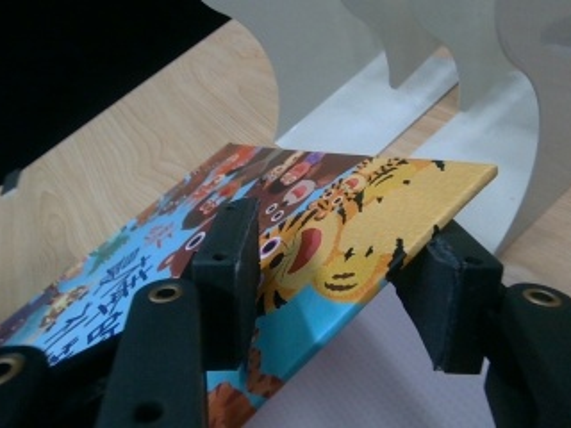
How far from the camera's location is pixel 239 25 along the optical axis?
0.518 meters

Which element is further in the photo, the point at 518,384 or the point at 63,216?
the point at 63,216

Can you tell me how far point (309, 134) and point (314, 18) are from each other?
8.4 cm

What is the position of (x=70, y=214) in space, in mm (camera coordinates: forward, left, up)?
(375, 207, -1)

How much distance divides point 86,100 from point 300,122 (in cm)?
65.0

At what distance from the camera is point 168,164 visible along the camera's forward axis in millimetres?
360

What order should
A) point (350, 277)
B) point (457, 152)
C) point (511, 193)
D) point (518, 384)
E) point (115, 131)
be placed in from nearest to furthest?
point (518, 384) < point (350, 277) < point (511, 193) < point (457, 152) < point (115, 131)

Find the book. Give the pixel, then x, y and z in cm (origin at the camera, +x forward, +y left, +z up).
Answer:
(341, 222), at (11.2, -1.6, -0.2)

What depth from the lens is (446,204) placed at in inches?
3.53

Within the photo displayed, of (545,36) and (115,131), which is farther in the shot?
(115,131)

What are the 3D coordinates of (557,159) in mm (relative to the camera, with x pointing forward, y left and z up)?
(163, -116, 23)

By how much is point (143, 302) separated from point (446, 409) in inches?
5.12

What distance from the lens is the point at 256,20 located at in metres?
0.259

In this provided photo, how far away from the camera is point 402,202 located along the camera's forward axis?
100mm

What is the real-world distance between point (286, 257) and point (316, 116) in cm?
21.9

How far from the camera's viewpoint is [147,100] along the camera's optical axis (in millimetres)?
480

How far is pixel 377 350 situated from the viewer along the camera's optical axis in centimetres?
17.1

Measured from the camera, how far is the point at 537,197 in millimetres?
172
